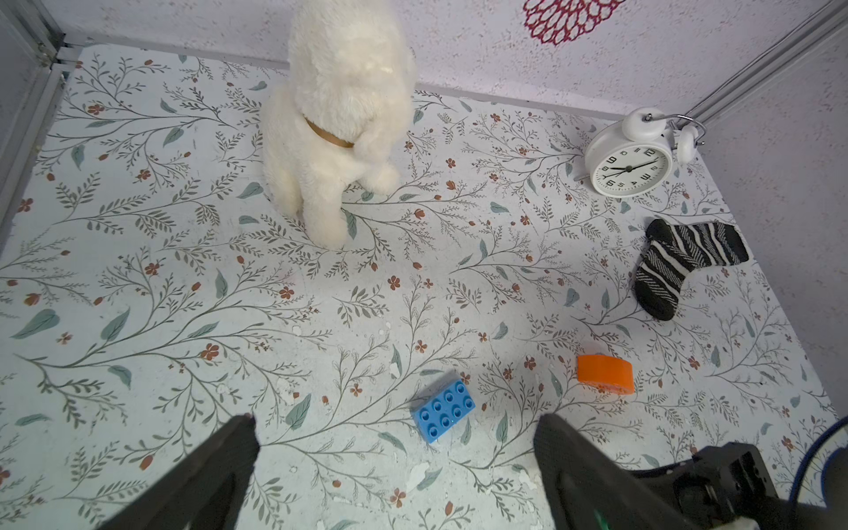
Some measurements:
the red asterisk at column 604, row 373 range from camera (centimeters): 36.2
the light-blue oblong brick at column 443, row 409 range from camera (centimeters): 31.5
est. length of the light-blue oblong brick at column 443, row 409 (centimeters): 6.6
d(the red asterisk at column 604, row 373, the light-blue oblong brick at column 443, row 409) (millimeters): 210
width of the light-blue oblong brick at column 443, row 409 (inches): 1.4
